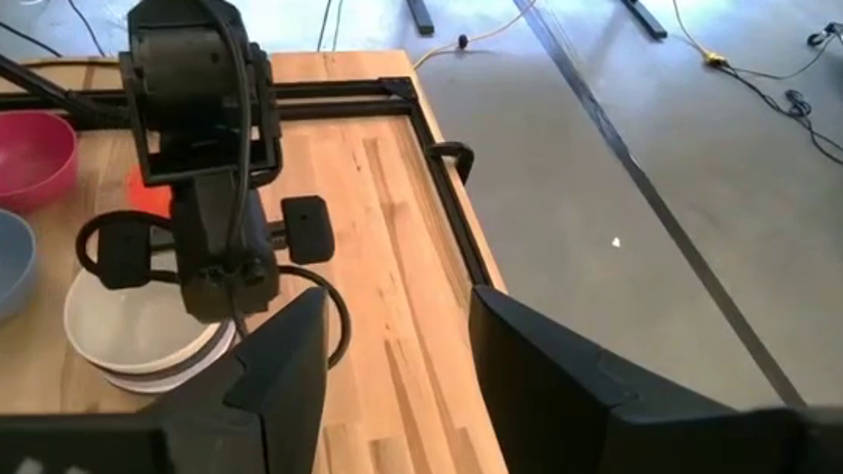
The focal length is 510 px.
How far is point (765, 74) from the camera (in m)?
2.862
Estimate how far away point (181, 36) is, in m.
0.275
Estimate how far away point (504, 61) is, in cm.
263.4
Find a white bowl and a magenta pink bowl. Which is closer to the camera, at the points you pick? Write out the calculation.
White bowl: pixel (131, 328), depth ~ 48.1 cm
Magenta pink bowl: pixel (13, 155), depth ~ 69.0 cm
Compare the depths: 48.1 < 69.0
Answer: white bowl
